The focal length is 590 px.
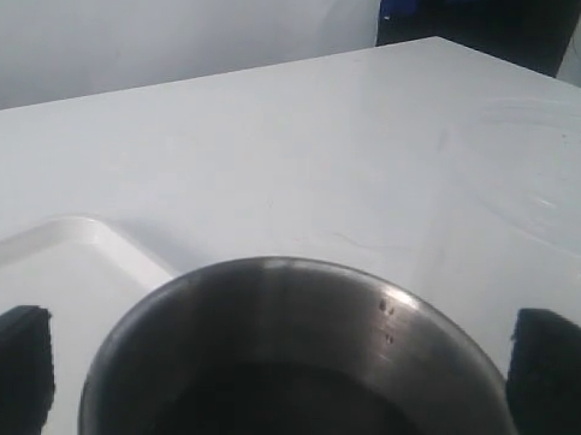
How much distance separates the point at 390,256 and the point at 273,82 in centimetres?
32.9

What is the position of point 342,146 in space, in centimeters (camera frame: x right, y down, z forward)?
(4.6, -6.4, 53.0)

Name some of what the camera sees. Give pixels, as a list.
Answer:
- tumbler (297, 319)

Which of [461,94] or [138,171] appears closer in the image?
[138,171]

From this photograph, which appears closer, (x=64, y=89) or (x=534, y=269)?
(x=534, y=269)

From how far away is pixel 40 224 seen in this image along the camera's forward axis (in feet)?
1.18

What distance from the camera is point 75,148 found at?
474mm

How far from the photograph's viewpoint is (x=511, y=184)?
1.623ft

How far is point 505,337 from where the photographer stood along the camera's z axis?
1.095 ft

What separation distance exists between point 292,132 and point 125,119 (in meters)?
0.15

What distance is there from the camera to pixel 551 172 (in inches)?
20.54

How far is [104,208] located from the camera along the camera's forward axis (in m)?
0.40

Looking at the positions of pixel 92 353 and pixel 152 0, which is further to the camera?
pixel 152 0

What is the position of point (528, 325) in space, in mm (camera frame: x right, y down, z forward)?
(44, 20, 112)

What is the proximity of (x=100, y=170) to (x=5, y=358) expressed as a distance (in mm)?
369

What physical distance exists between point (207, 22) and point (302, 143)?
20.3 centimetres

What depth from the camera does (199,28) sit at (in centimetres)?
62.3

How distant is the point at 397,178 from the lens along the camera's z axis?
488 mm
